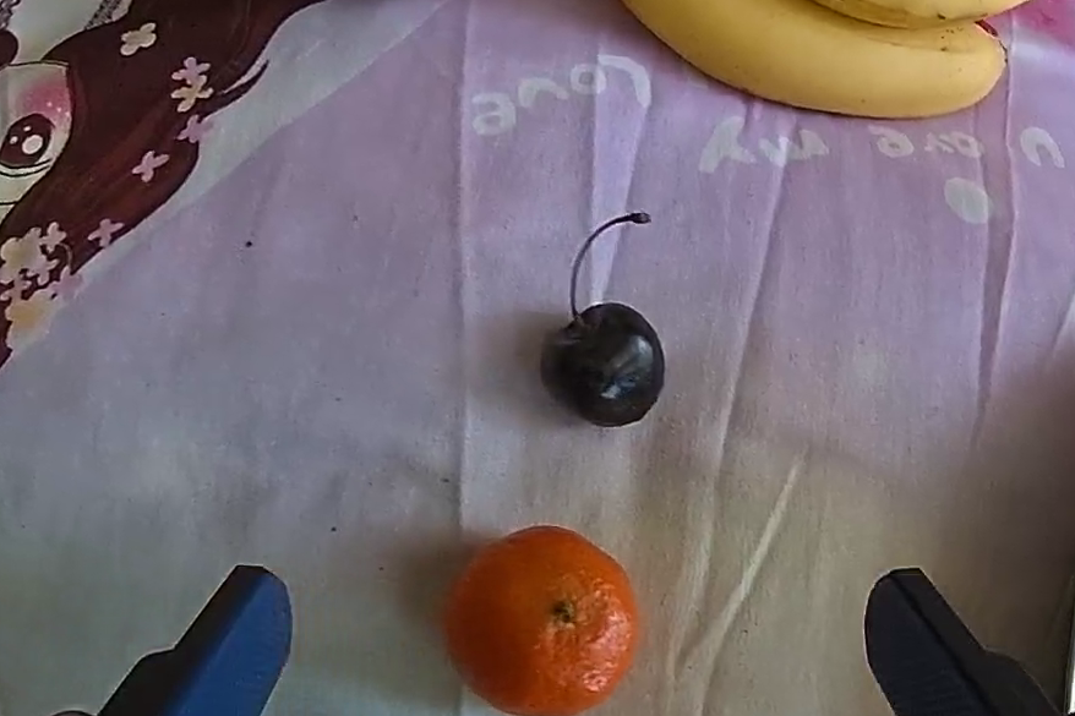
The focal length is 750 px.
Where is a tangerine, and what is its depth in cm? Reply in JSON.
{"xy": [539, 618], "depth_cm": 13.8}
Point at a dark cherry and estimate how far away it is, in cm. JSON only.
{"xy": [607, 359], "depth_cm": 16.8}
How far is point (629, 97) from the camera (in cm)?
21.1
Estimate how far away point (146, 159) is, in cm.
18.7
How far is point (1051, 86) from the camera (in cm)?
25.0
